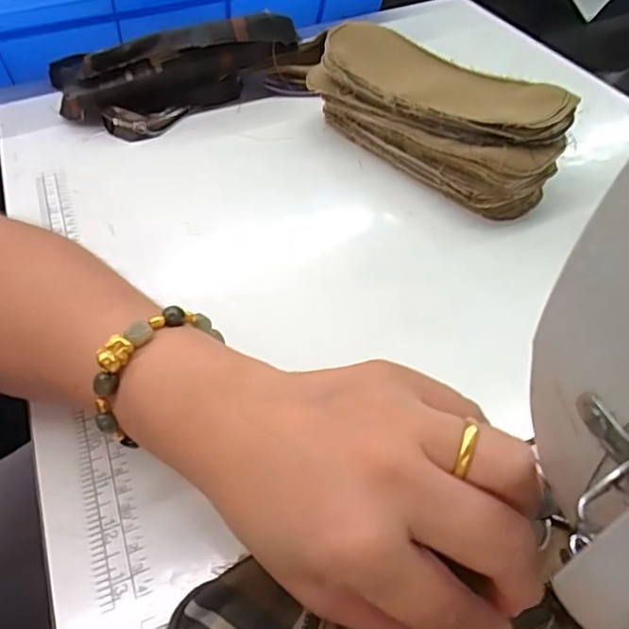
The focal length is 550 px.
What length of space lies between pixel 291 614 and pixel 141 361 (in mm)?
119

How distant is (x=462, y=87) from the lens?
409 mm

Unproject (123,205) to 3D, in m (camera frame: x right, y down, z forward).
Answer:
(-0.163, -0.093, 0.469)

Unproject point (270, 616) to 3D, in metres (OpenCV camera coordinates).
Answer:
(-0.018, 0.120, 0.219)

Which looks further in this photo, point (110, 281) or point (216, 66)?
point (216, 66)

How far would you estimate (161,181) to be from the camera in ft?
1.536

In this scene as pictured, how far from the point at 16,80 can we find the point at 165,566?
506mm

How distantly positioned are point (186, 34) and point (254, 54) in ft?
0.195

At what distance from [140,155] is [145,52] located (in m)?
0.085

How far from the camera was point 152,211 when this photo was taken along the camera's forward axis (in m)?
0.470

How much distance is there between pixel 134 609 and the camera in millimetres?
235

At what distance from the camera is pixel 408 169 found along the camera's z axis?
420 mm

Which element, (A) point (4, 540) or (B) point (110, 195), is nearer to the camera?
(A) point (4, 540)

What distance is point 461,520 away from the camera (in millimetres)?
164

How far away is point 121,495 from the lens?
0.882 feet

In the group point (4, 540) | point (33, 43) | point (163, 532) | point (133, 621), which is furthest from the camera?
point (33, 43)

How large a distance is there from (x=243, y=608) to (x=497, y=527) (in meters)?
0.113

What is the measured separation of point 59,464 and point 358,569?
0.186m

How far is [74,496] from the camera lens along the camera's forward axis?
26.8 centimetres

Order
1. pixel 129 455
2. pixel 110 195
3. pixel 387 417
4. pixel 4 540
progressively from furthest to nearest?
1. pixel 110 195
2. pixel 4 540
3. pixel 129 455
4. pixel 387 417

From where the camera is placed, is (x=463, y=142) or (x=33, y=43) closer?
(x=463, y=142)

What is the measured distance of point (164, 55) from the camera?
0.464 m

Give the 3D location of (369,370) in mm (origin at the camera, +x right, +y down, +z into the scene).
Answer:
(20, 21, 203)
